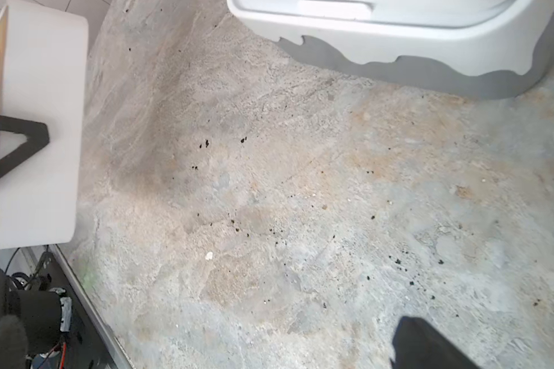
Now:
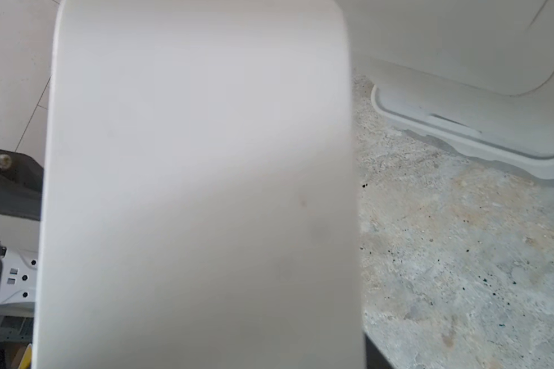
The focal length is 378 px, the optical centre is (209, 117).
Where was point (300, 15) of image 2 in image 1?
moved
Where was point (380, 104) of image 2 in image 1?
[239, 4]
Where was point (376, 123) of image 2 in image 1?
[258, 53]
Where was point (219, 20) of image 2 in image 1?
moved
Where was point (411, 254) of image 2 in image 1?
[299, 231]
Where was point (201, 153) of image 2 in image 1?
moved
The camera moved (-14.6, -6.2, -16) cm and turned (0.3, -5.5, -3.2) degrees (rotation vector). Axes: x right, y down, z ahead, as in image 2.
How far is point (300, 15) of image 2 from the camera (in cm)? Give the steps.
In image 1: it moved, so can't triangulate
Estimated depth ≈ 6.9 cm
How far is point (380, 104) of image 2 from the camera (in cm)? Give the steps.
In image 1: (239, 4)
Lens distortion: small, but non-square pixels can throw off triangulation
Estimated depth ≈ 44.5 cm
